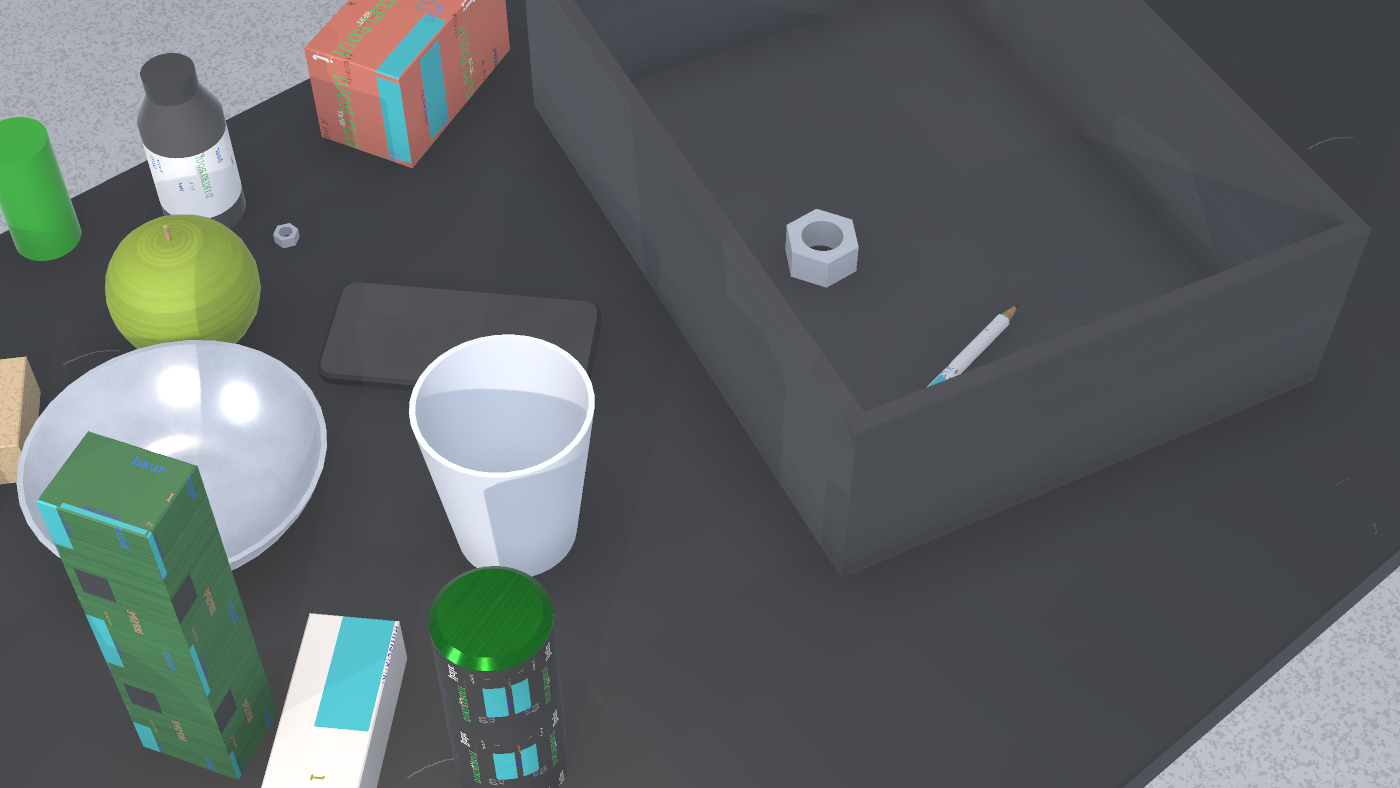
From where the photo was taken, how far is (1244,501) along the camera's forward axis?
1023 millimetres

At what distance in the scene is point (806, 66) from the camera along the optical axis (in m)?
1.239

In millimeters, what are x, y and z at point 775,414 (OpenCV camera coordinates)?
(39, 11, 997)

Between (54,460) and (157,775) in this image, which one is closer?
(157,775)

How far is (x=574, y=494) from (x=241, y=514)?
0.187 meters

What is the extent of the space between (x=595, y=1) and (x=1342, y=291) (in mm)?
466

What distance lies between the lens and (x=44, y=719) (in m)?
0.937

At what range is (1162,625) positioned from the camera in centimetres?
97.3

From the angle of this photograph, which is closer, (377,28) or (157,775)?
(157,775)

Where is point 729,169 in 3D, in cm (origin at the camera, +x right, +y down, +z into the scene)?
(1.8, -13.7, 117.8)

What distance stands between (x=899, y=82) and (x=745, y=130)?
0.356 ft

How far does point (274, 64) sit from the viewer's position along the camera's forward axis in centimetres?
255.6

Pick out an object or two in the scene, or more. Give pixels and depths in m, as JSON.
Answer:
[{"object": "cylinder", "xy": [35, 192], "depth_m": 1.093}, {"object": "bottle", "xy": [188, 143], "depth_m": 1.088}]

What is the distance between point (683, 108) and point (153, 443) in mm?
392

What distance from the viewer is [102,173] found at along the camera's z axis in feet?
7.951

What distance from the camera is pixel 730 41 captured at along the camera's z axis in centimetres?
124.5

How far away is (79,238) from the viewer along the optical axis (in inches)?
44.97
